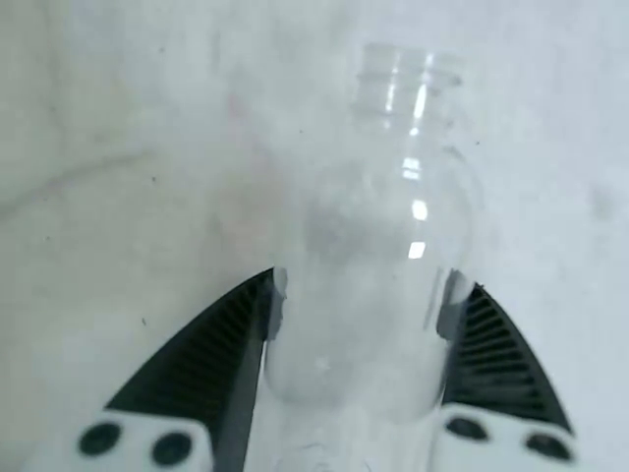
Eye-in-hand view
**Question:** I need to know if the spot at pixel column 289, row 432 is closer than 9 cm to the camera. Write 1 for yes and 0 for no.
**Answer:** 0

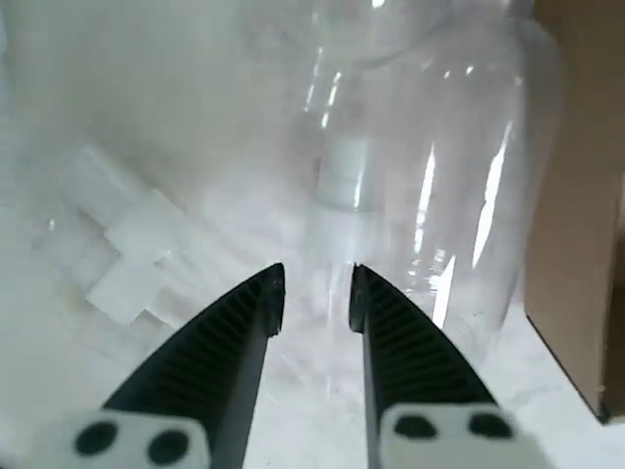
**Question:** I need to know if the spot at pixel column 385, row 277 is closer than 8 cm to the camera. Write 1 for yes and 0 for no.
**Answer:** 0

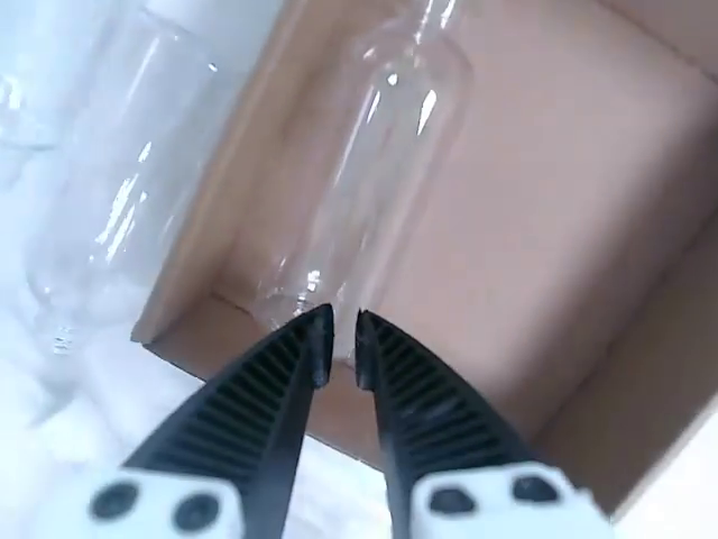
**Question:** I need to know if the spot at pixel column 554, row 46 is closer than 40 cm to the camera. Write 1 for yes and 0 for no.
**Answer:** 1

